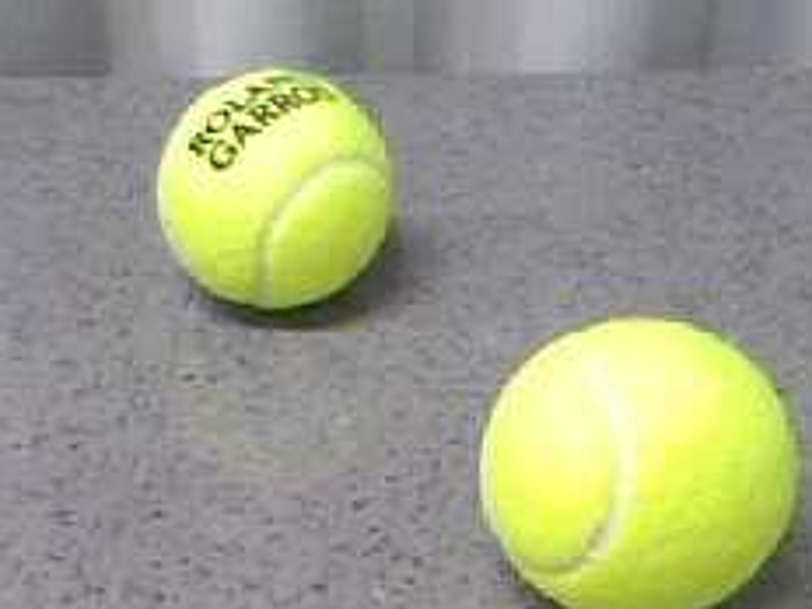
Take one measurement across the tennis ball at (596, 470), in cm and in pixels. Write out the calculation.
True size ~ 6.5 cm
Edge pixels: (481, 470), (796, 470)
Size in the image = 796 - 481 = 315 px
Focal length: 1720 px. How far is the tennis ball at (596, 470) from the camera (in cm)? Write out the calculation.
Distance = focal length * true size / size in the image = 1720 * 6.5 / 315 = 35.5 cm
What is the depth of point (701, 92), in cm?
61.6
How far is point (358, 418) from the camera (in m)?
0.461
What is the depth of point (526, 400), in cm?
37.0
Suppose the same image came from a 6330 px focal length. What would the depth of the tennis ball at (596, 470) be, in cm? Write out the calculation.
Distance = focal length * true size / size in the image = 6330 * 6.5 / 315 = 130.6 cm
